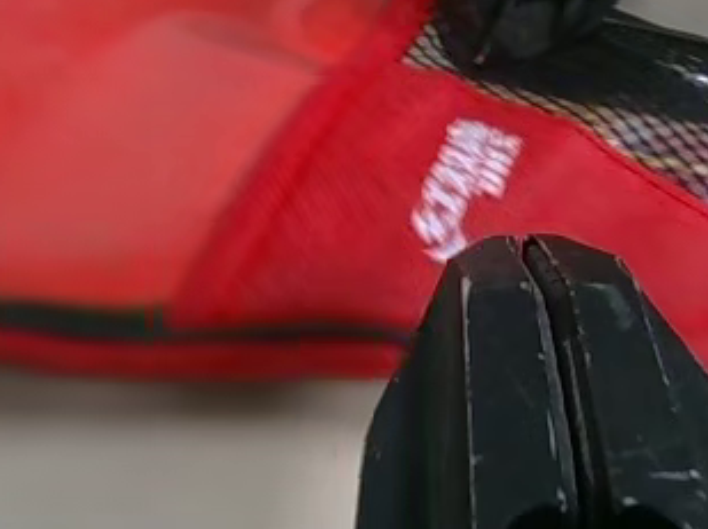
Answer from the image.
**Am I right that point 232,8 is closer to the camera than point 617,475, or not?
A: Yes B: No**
B

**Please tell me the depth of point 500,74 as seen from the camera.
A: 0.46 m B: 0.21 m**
B

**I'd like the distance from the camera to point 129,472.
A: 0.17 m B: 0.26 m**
A

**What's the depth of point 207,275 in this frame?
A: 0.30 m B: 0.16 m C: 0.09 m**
B

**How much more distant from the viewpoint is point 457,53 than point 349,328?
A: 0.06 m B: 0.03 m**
A

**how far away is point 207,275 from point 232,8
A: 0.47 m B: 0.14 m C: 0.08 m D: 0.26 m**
C

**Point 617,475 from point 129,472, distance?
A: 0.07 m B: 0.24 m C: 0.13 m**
C

